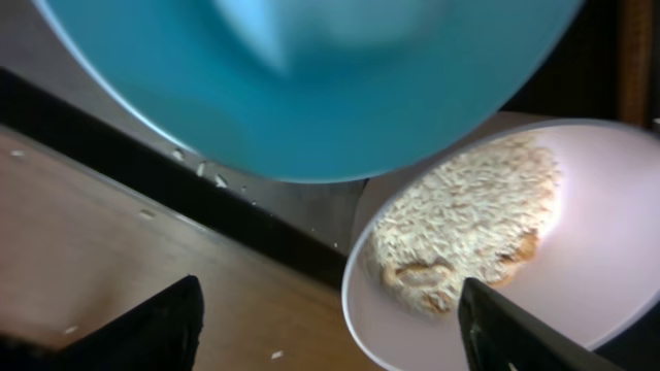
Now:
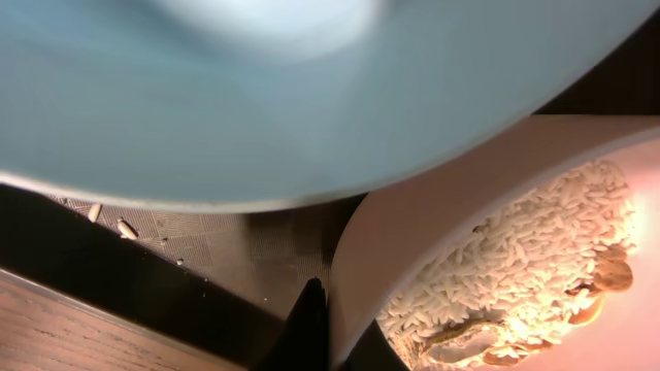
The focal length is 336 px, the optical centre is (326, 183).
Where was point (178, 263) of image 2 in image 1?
[253, 203]
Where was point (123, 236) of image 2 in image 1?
[218, 185]
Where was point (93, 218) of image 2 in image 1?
[200, 174]
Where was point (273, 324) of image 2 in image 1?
[319, 248]
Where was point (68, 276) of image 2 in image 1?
[190, 209]
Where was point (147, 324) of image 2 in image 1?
[238, 240]
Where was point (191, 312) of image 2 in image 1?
[263, 236]
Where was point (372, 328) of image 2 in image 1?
on the gripper
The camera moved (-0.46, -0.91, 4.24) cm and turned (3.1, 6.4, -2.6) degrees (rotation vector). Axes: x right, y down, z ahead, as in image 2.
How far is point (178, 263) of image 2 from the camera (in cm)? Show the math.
In image 1: (253, 203)
Lens distortion: small
Corrected for the turn = (253, 203) rotated by (-3.1, -6.4, 2.6) degrees = (211, 218)
Disparity in y = 218 − 263 = -45 px
Pixels from centre = 218 − 183 = 35 px
Depth = (focal length × move down − pixels from centre × move ahead) / disparity = (336 × (-0.91) − 35 × 4.24) / (-45) = (-305.76 − 148.4) / (-45) = -454.16 / (-45) = 10.1 cm
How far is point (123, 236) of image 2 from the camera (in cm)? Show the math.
In image 1: (218, 185)
Lens distortion: small
Corrected for the turn = (218, 185) rotated by (-3.1, -6.4, 2.6) degrees = (174, 198)
Disparity in x = 174 − 123 = 51 px
Pixels from centre = 174 − 326 = -152 px
Depth = (focal length × move right − pixels from centre × move ahead) / disparity = (336 × (-0.46) − (-152) × 4.24) / 51 = (-154.56 − (-644.48)) / 51 = 489.92 / 51 = 9.6 cm
